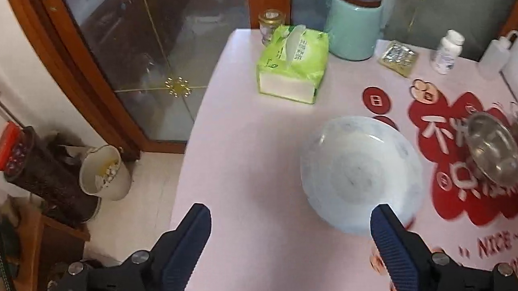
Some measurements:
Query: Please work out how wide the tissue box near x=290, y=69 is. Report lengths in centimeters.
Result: About 10.9 cm.
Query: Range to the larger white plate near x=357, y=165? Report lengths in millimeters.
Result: About 355 mm.
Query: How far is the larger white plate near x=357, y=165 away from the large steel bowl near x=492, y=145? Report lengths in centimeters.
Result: I'd say 29.2 cm.
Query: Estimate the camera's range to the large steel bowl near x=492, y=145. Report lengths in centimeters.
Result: The camera is 35.9 cm from the large steel bowl near x=492, y=145.
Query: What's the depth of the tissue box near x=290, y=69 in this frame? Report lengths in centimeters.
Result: 36.8 cm, roughly.
